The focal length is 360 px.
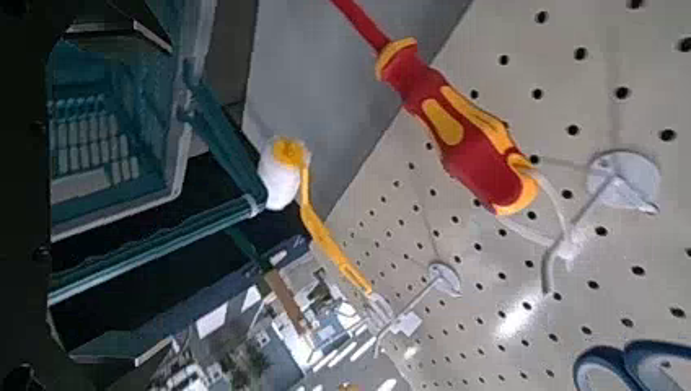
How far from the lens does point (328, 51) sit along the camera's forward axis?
0.380 meters

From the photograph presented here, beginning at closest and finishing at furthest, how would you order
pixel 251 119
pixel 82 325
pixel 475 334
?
pixel 475 334 → pixel 251 119 → pixel 82 325

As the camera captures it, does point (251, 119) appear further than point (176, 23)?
Yes

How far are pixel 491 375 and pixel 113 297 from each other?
1444 mm

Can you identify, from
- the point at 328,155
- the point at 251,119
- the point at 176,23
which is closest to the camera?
the point at 176,23

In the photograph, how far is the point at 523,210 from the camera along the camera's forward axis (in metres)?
0.244

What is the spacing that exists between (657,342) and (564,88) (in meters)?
0.132

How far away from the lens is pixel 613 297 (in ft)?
0.727

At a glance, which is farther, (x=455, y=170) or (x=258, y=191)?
(x=258, y=191)

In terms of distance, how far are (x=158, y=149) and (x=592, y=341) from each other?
0.418 metres

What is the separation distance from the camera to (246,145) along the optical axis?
0.569 meters

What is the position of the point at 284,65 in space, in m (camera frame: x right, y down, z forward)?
(-0.081, -0.172, 0.452)

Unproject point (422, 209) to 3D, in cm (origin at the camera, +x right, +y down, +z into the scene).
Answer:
(6.7, 0.9, 31.6)

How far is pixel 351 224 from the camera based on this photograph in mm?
416

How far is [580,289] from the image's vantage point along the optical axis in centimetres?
23.6

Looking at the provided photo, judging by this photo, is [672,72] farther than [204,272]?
No

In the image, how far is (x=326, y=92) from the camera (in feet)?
1.342

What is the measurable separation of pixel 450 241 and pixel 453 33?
0.167 m

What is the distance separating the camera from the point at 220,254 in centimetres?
157.6

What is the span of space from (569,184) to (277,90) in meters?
0.387

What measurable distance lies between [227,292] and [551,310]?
1.681 metres

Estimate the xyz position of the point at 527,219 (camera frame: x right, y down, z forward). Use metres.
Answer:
(0.124, 0.014, 0.244)

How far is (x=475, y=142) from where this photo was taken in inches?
6.07
